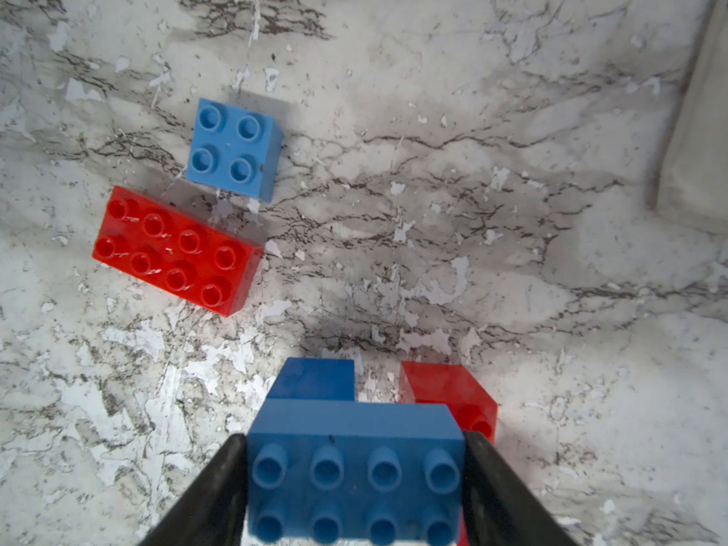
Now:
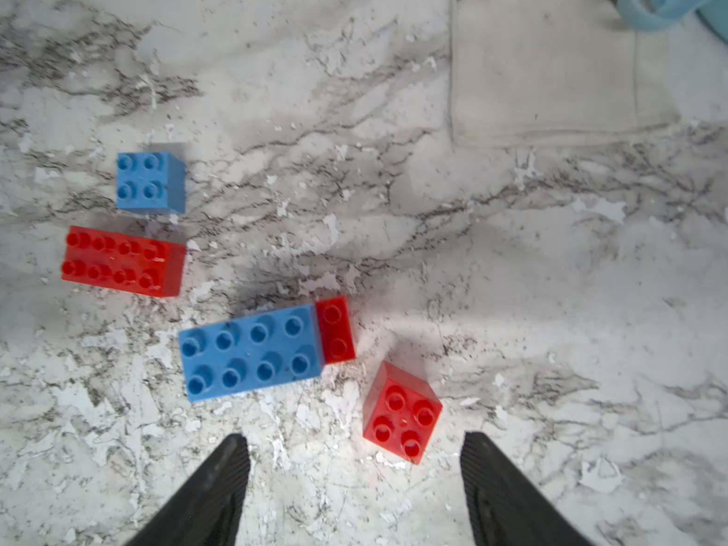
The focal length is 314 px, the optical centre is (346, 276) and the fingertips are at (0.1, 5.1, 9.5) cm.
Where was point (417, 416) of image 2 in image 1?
out of view
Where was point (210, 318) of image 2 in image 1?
[277, 348]
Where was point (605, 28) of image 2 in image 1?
out of view
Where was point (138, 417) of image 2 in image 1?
[162, 441]
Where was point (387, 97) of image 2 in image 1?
[581, 119]
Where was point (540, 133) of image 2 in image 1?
out of view
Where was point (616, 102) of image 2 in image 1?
out of view
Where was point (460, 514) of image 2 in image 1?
out of view
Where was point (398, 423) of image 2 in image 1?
out of view
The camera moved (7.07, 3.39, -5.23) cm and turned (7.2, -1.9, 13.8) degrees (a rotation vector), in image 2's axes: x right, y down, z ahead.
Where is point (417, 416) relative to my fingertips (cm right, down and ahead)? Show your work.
Match in image 1: out of view, so can't triangulate
Depth ~ 15.6 cm
Right of the camera ~ 3.5 cm
Down from the camera ~ 6.5 cm
Offset = (right, down, depth) - fingertips = (3.5, 6.5, 15.6) - (0.1, 5.1, 9.5) = (3.4, 1.4, 6.1) cm
Would the fingertips close on that exact spot? no
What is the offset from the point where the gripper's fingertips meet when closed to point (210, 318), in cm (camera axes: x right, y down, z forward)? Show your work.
Match in image 1: (277, 348)
Lens distortion: small
Corrected for the turn = (277, 348) rotated by (-7.2, 1.9, -13.8) degrees = (310, 404)
Shift in x = 310 - 210 = 100 px
Pixels from centre = 310 - 346 = -36 px
Depth = (focal length * move right - pixels from centre * move ahead) / shift = (314 * 7.07 - (-36) * (-5.23)) / 100 = (2219.98 - 188.28) / 100 = 2031.7 / 100 = 20.3 cm
Right of the camera = (x - centre x) * depth / focal length = (210 - 346) * 20.3 / 314 = -8.8 cm
Down from the camera = (y - centre y) * depth / focal length = (318 - 276) * 20.3 / 314 = 2.7 cm
Offset = (right, down, depth) - fingertips = (-8.8, 2.7, 20.3) - (0.1, 5.1, 9.5) = (-8.9, -2.4, 10.8) cm
Would the fingertips close on that exact spot? no
